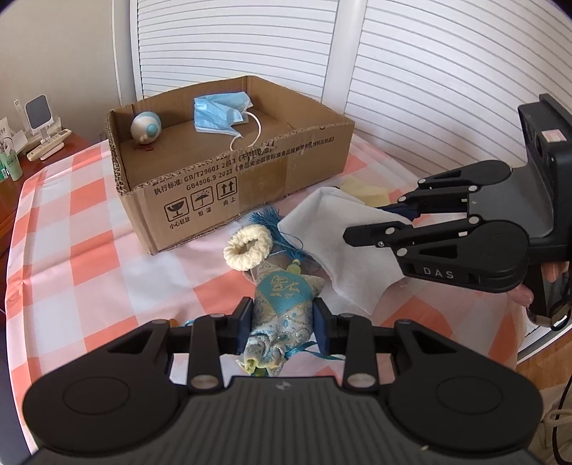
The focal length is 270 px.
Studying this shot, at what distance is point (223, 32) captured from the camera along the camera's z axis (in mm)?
498

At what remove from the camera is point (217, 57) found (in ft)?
1.826

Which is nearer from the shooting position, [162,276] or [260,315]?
[260,315]

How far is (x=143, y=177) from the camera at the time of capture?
0.278m

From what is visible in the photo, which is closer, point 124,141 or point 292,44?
point 124,141

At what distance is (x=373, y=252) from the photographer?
0.213m

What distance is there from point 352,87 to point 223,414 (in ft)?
1.706

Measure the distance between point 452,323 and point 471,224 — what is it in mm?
115

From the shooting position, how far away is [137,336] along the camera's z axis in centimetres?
7.8

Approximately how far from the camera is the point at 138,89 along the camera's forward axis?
0.774 m

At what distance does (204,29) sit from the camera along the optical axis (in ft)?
1.677

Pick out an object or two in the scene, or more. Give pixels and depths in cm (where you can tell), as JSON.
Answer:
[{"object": "blue face mask", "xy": [222, 112], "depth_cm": 29.2}, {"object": "blue embroidered sachet", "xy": [282, 297], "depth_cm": 14.1}, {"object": "blue tassel", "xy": [271, 223]}, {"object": "cream knitted ring", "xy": [247, 248]}, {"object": "cardboard box", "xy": [250, 178], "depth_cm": 23.8}, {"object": "small white-blue ball toy", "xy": [145, 127], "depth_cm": 30.4}]

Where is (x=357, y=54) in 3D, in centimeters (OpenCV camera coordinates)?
(13.6, -33.3, 37.8)

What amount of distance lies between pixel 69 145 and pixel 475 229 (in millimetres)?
763

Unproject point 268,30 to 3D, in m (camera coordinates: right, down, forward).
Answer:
(-0.029, -0.463, 0.451)

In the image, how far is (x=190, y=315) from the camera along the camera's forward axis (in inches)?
7.75

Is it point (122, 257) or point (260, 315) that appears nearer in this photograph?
point (260, 315)

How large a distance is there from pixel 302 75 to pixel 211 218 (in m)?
0.435
